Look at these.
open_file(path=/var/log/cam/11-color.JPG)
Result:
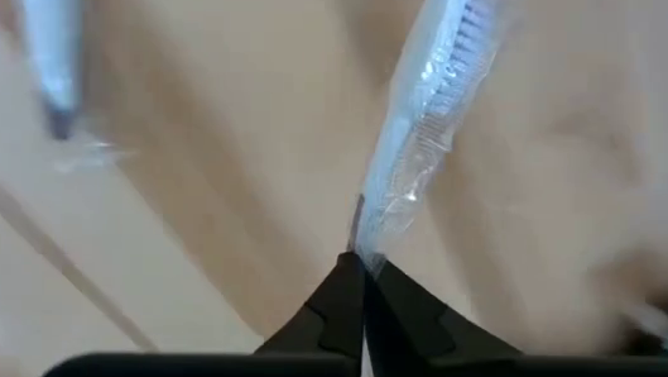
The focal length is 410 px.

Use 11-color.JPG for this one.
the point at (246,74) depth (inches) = 5.1
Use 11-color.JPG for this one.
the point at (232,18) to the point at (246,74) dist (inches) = 0.6
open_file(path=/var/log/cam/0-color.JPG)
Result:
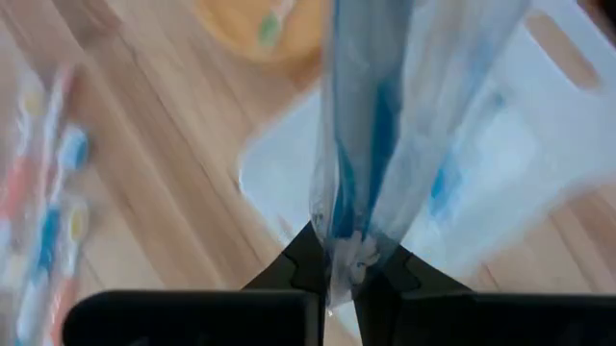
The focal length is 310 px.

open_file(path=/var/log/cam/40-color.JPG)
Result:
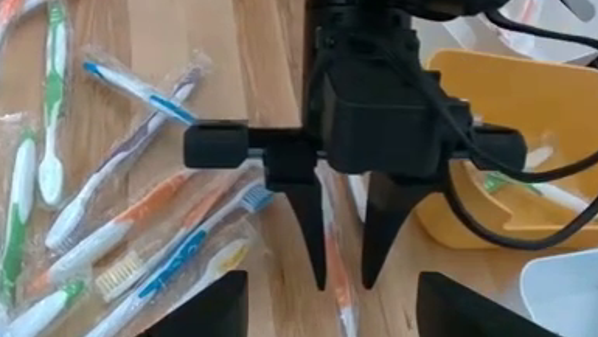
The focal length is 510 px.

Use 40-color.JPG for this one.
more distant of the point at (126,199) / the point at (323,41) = point at (126,199)
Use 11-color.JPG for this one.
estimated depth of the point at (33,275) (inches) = 5.7
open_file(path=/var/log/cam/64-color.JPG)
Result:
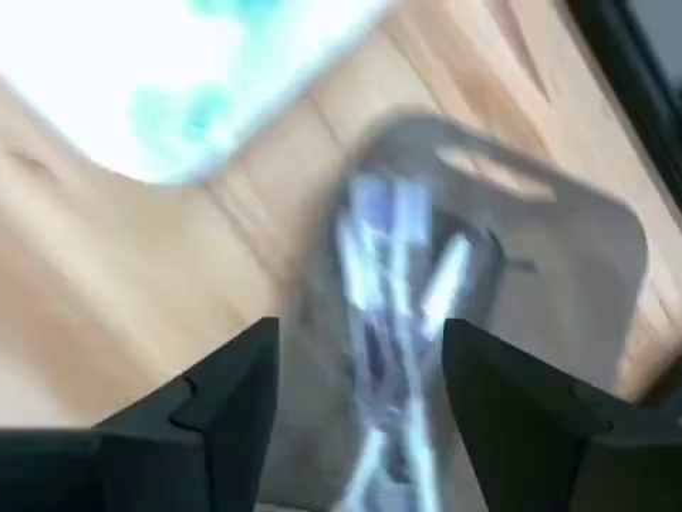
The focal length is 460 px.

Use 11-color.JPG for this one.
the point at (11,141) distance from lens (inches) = 4.9
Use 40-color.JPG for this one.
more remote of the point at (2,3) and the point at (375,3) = point at (2,3)
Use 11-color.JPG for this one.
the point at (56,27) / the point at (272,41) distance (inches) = 2.3
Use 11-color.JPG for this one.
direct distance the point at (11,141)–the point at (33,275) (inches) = 2.0
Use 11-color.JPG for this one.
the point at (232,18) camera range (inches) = 4.8
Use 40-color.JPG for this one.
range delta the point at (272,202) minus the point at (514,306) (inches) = 3.0
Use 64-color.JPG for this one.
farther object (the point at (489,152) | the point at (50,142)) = point at (489,152)
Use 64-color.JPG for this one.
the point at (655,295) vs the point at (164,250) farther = point at (655,295)
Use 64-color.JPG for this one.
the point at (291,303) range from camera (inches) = 9.3
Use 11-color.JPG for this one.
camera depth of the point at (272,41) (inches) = 5.0
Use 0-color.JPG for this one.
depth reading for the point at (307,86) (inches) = 9.6
